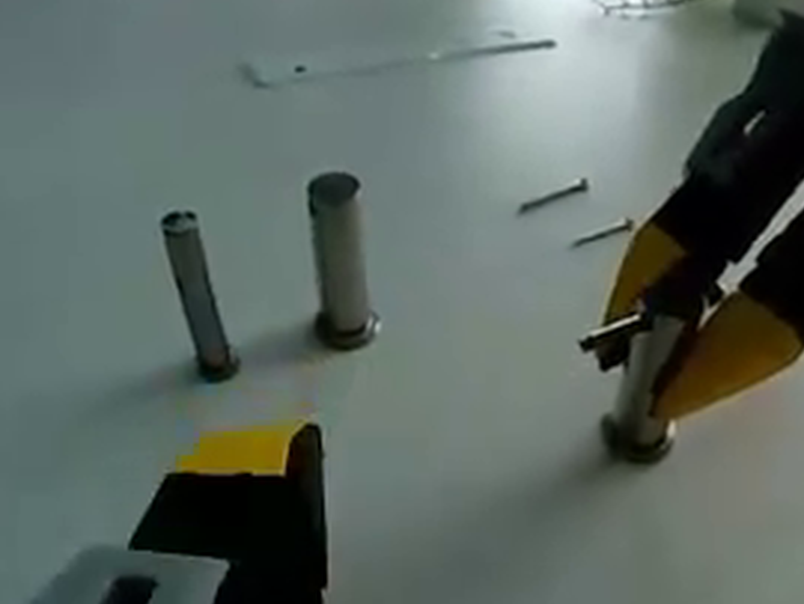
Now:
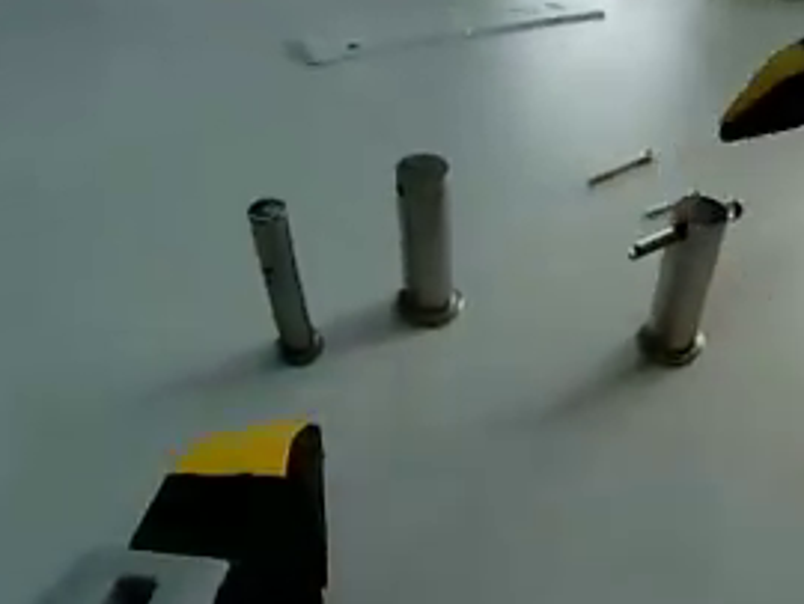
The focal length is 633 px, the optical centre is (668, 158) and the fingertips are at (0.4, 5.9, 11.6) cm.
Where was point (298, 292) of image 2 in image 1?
[212, 307]
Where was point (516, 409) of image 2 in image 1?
[428, 435]
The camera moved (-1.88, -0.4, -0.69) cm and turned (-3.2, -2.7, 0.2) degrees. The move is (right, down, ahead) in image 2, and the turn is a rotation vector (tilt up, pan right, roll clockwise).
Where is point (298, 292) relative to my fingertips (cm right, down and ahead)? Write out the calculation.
In image 1: (212, 307)
Lens distortion: too large to triangulate
Depth by eye ≈ 18.3 cm
Right of the camera ≈ -12.4 cm
Down from the camera ≈ 4.5 cm
From the fingertips = (right, down, depth) - fingertips = (-12.4, 4.5, 18.3) - (0.4, 5.9, 11.6) = (-12.8, -1.4, 6.7) cm
Would closing now pinch that exact spot? no
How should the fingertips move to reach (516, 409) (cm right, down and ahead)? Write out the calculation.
In image 1: (428, 435)
Lens distortion: too large to triangulate
Depth by eye ≈ 20.0 cm
Right of the camera ≈ -5.2 cm
Down from the camera ≈ 8.6 cm
From the fingertips = (right, down, depth) - fingertips = (-5.2, 8.6, 20.0) - (0.4, 5.9, 11.6) = (-5.6, 2.7, 8.4) cm
Would closing now pinch that exact spot? no
